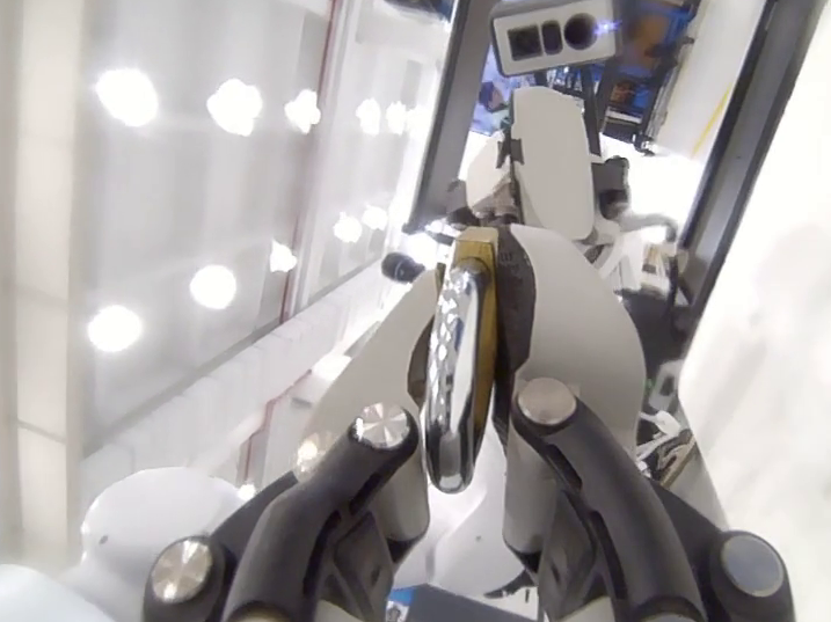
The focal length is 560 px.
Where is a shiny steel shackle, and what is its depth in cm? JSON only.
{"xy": [458, 357], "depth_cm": 10.1}
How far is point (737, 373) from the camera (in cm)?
43.4
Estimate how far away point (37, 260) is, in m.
3.391
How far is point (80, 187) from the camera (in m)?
3.346
